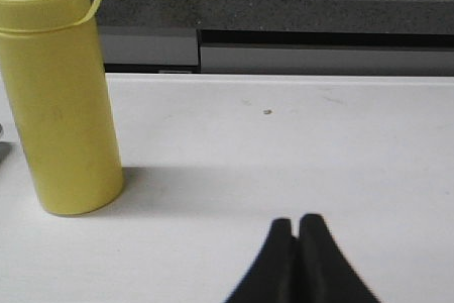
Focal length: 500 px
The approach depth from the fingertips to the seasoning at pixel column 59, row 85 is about 20.6 cm.
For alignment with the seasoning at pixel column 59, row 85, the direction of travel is left.
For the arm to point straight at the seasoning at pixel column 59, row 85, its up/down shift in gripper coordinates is 2.1 cm down.
